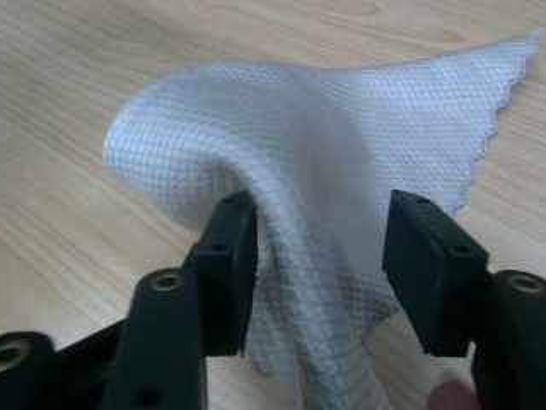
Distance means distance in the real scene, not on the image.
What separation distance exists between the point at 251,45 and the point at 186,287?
0.17 meters

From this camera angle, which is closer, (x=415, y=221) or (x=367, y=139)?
(x=415, y=221)

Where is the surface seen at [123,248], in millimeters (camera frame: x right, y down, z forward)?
(-61, 18, 153)

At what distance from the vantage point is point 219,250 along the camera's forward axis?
7.4 cm

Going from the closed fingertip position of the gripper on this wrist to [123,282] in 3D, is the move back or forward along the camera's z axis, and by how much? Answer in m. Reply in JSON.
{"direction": "forward", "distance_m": 0.035}

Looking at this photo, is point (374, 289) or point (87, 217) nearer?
point (374, 289)

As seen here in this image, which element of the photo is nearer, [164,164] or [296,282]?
[296,282]

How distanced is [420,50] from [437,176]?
7.9 cm

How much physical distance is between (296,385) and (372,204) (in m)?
0.07

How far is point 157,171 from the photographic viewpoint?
0.12 meters

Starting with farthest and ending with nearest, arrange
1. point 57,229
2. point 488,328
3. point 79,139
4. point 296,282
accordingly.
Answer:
point 79,139 → point 57,229 → point 296,282 → point 488,328

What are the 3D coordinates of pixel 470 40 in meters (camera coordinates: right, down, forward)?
(0.105, -0.088, 0.193)

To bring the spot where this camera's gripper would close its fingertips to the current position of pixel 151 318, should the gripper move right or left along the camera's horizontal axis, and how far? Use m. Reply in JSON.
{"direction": "left", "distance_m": 0.032}

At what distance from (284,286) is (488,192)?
11.3cm

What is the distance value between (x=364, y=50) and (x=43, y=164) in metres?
0.17

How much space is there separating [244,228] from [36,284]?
114 mm

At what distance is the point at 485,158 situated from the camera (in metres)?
0.16

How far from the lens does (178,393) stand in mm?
46

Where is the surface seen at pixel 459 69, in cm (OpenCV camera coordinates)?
(8.6, -6.3, 16.7)

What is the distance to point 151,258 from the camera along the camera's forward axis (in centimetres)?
15.0

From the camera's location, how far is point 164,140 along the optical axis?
119 mm

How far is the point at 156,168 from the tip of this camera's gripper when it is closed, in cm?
5.5

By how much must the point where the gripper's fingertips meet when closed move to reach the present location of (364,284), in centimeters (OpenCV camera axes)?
(1.6, 1.8, 0.3)

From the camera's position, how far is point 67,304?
14.4 cm

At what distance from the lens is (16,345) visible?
5.6 cm

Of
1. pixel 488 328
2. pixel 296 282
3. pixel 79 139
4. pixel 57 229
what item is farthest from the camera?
pixel 79 139

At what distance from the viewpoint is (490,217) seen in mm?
146
